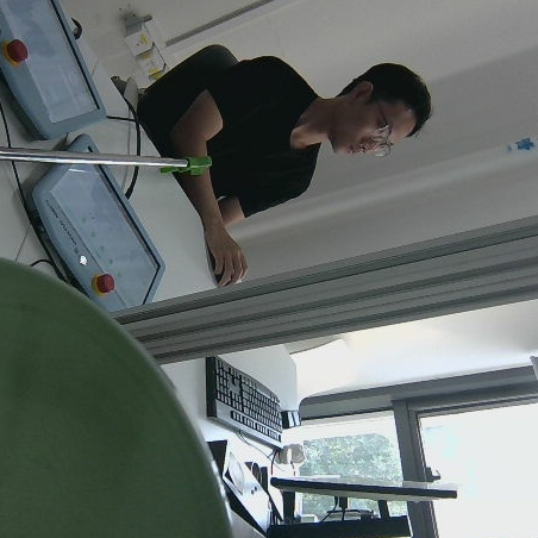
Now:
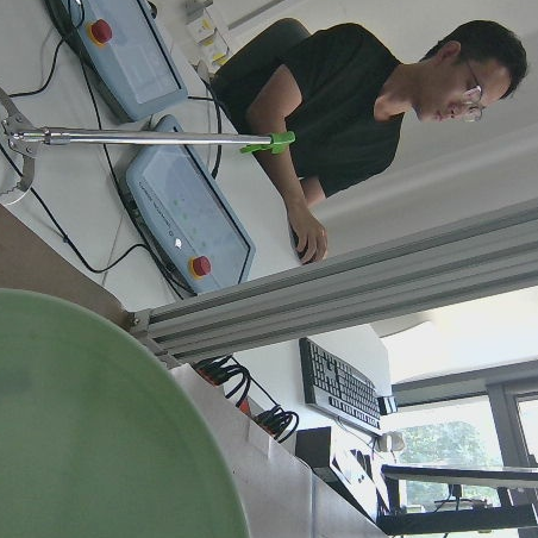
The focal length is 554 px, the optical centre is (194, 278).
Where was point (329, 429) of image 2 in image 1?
[225, 442]
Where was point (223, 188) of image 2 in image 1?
[136, 208]
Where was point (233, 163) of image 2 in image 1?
[151, 182]
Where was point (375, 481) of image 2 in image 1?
[270, 492]
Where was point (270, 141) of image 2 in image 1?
[187, 164]
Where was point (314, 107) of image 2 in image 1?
[234, 133]
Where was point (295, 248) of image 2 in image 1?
[212, 267]
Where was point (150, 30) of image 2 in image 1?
[71, 50]
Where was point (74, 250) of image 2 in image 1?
out of view
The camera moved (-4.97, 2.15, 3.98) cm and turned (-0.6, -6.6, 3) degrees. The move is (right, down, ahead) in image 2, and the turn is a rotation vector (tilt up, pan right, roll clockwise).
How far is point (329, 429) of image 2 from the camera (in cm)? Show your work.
Same point in image 1: (225, 442)
Lens distortion: small
Corrected for the turn = (225, 442) rotated by (0.6, 6.6, -3) degrees = (298, 434)
Parallax in x = 298 - 329 = -31 px
Pixels from centre = 298 - 194 = 104 px
Depth = (focal length · move right - pixels from centre · move ahead) / parallax = (554 · (-4.97) - 104 · 3.98) / (-31) = (-2753.38 - 413.92) / (-31) = -3167.3 / (-31) = 102.2 cm
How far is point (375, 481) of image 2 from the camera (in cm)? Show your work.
Same point in image 1: (270, 492)
Lens distortion: small
Corrected for the turn = (270, 492) rotated by (0.6, 6.6, -3) degrees = (347, 484)
Parallax in x = 347 - 375 = -28 px
Pixels from centre = 347 - 194 = 153 px
Depth = (focal length · move right - pixels from centre · move ahead) / parallax = (554 · (-4.97) - 153 · 3.98) / (-28) = (-2753.38 - 608.94) / (-28) = -3362.32 / (-28) = 120.1 cm
